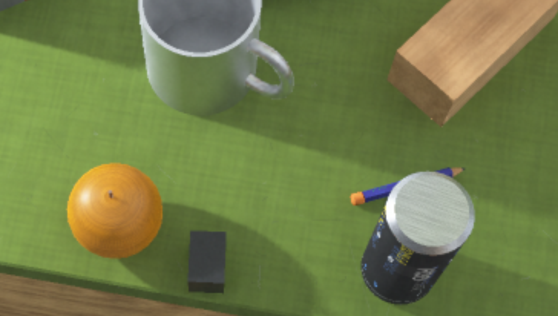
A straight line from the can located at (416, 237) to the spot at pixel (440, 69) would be 17.7 centimetres long.
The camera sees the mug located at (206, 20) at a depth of 86.9 centimetres.
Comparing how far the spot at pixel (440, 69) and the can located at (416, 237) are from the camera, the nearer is the can located at (416, 237).
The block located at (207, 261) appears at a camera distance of 77.4 centimetres.
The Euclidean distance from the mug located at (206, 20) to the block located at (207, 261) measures 20.1 centimetres.
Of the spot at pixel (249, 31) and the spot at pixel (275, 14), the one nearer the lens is the spot at pixel (249, 31).
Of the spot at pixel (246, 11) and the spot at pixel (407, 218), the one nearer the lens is the spot at pixel (407, 218).
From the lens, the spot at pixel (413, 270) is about 71.4 centimetres away.
